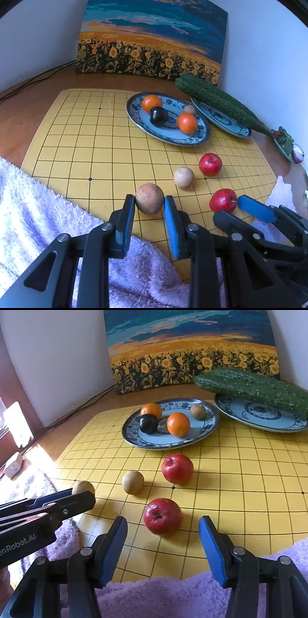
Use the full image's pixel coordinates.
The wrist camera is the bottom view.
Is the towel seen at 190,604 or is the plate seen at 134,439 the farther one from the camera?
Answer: plate
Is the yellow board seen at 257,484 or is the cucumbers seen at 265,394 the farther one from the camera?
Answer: cucumbers
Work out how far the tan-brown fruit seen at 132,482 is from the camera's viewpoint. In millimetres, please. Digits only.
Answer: 158
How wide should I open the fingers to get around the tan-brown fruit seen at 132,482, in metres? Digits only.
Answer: 0.02
